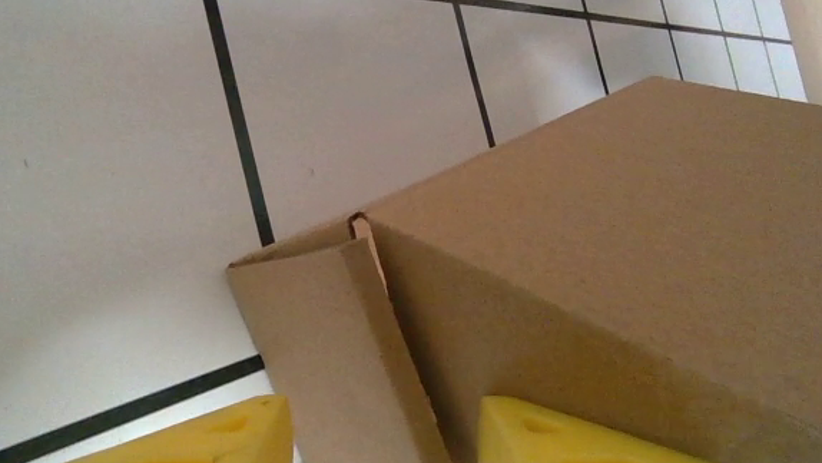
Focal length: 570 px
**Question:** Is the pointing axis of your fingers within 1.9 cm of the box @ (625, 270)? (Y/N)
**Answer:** N

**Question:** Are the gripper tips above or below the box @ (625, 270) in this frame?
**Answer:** below

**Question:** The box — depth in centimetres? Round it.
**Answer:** 9

